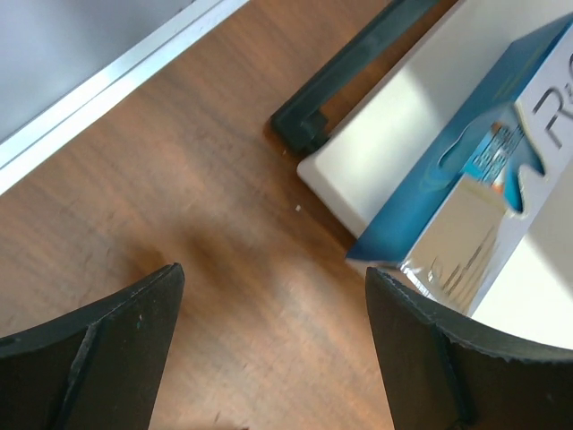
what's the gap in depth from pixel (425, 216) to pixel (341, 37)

5.8 cm

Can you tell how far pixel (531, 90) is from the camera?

16.8 cm

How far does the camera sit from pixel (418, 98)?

19.5 cm

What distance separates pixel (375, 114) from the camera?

18.5 cm

